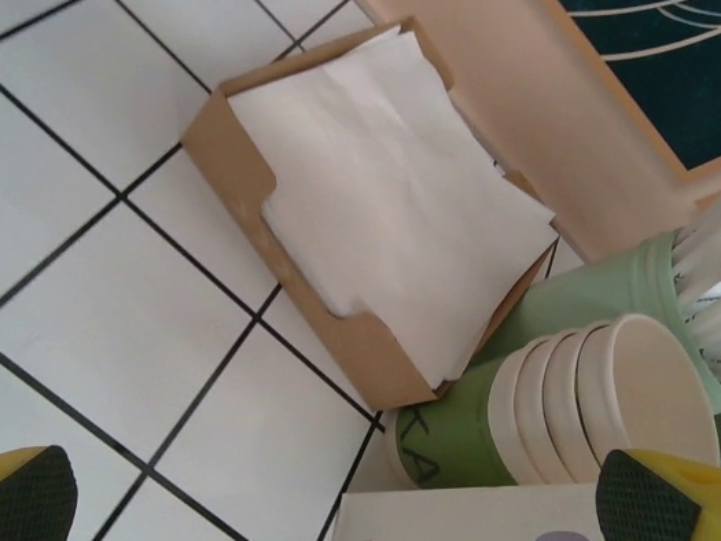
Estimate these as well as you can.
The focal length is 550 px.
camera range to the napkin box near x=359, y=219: 33 cm
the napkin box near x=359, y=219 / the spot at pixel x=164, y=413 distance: 16 cm
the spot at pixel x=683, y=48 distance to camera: 44 cm
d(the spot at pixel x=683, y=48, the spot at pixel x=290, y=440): 42 cm
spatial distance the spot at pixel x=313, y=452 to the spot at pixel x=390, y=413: 6 cm
